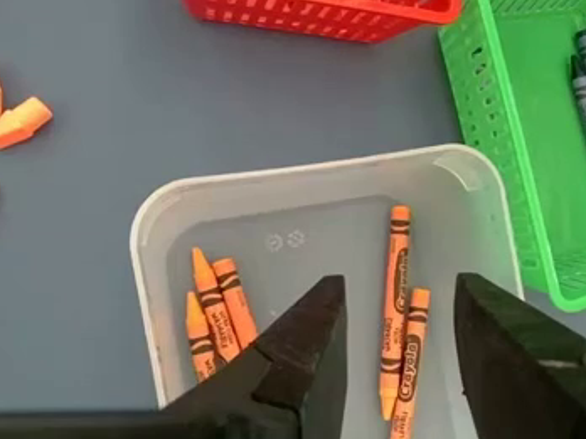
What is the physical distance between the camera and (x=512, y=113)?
202mm

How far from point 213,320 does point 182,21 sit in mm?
128

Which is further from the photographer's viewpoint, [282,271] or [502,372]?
[282,271]

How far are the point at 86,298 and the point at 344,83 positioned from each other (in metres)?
0.143

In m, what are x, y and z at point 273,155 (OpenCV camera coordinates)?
(-0.008, -0.028, 0.241)

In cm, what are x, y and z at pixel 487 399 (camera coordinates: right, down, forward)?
(3.1, 2.9, 8.5)

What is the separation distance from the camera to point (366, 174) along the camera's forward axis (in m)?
0.199

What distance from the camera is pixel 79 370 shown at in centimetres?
21.7

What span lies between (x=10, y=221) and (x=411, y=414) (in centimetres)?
17.9

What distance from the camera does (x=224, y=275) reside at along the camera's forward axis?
0.735 feet

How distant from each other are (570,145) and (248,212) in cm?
16.9

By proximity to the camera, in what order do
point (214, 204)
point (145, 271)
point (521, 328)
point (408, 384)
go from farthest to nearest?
point (408, 384) → point (214, 204) → point (145, 271) → point (521, 328)

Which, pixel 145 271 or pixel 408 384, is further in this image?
pixel 408 384

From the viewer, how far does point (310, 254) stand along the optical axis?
0.784ft

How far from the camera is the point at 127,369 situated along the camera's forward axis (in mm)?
220

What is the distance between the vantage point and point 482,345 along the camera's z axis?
0.086 metres

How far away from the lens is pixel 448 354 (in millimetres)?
243
